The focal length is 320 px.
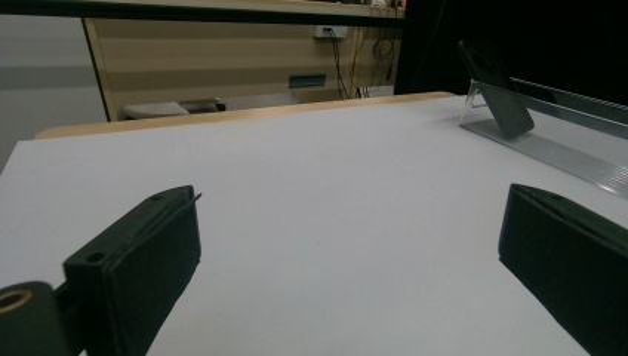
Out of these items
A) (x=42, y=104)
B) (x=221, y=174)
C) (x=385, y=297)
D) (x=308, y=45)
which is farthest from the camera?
(x=308, y=45)

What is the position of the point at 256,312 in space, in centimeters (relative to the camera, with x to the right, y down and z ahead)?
(-3.4, 8.0, 19.1)

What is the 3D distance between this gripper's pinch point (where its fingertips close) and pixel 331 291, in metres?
0.116

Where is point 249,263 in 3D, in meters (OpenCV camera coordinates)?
(-0.046, 0.059, 0.225)

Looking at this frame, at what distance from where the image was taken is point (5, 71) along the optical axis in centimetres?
106.3

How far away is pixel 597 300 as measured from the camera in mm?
68

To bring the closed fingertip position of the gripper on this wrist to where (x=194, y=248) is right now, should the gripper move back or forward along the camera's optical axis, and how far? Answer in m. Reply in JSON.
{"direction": "back", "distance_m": 0.025}

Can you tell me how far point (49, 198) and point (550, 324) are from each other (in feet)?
1.266

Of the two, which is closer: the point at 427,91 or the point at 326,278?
the point at 326,278

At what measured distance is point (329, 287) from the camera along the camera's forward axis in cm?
21.2

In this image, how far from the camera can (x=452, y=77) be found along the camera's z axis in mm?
1516

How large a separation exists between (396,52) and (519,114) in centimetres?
152.6

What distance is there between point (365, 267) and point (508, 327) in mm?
94

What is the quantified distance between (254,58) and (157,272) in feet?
5.002

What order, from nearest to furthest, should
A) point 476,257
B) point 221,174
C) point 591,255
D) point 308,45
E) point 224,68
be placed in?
1. point 591,255
2. point 476,257
3. point 221,174
4. point 224,68
5. point 308,45

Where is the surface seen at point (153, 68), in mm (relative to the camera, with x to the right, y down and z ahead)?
(-654, -442, 1296)

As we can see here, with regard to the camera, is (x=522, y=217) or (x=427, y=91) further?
(x=427, y=91)

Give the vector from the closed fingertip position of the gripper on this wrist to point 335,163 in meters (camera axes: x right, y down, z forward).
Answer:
(0.014, -0.024, 0.253)

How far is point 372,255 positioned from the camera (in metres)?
0.241

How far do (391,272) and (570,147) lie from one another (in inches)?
12.35

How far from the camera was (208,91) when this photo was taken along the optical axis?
4.757 ft

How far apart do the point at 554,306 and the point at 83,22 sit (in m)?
1.467

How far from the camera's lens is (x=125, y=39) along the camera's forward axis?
119.7 cm

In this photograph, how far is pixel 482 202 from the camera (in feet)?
1.044

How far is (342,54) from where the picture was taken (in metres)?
1.669

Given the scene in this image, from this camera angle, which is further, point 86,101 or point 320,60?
point 320,60

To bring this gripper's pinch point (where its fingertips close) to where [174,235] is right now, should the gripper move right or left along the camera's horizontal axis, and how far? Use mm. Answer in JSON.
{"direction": "left", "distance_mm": 44}
